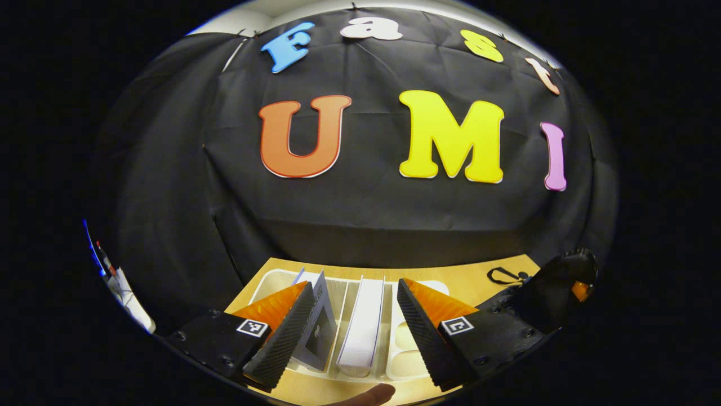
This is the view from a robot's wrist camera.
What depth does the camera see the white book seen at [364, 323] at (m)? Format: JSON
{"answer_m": 0.151}

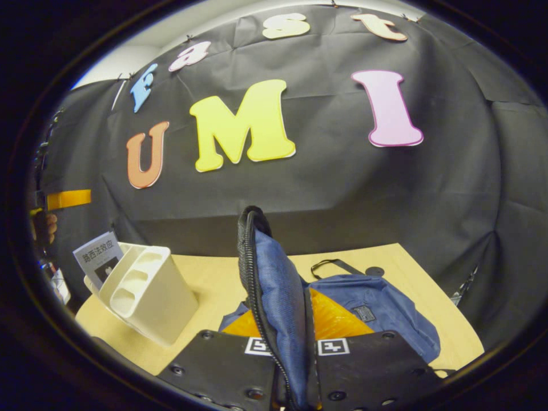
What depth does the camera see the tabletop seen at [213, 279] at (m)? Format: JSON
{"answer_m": 0.519}

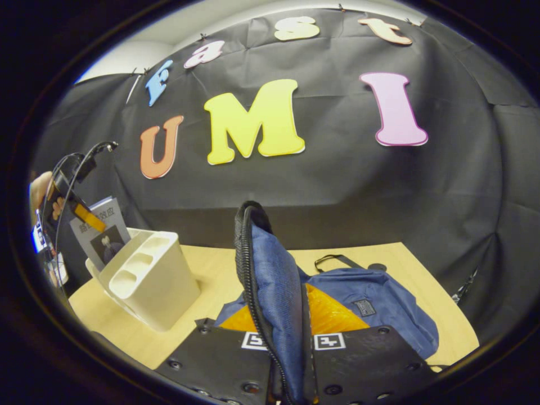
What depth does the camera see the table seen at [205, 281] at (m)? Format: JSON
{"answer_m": 0.464}

